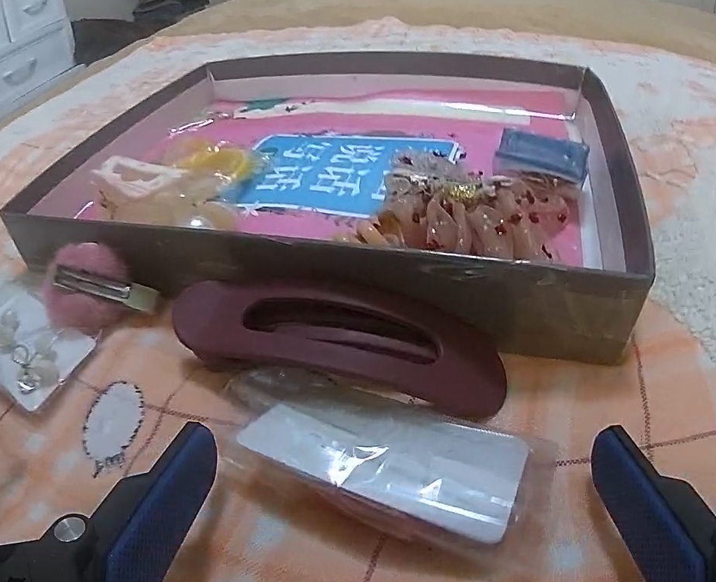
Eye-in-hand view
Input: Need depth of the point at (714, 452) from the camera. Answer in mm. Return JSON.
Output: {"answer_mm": 102}
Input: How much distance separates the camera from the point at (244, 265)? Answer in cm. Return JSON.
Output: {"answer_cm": 16}
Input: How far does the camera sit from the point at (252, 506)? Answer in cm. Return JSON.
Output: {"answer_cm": 11}
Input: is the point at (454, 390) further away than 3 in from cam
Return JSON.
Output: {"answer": true}
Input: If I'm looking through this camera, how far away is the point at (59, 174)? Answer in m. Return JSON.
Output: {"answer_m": 0.24}
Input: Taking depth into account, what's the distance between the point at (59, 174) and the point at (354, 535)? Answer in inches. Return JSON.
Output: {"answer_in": 10}
